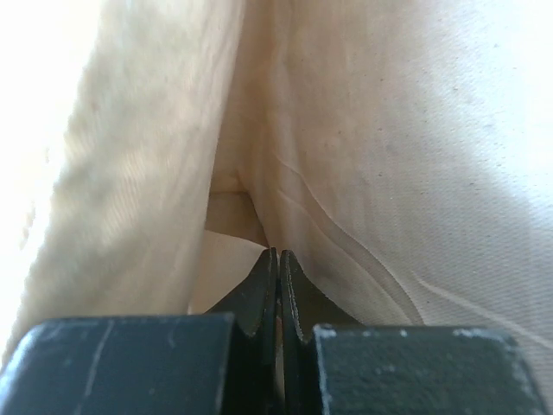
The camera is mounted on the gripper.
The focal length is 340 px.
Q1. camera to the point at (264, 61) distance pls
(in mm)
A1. 143

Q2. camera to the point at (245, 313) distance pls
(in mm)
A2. 77

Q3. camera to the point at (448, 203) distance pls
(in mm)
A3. 70

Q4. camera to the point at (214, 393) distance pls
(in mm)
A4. 31

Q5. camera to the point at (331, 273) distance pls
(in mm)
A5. 116

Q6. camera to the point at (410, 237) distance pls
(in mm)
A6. 81

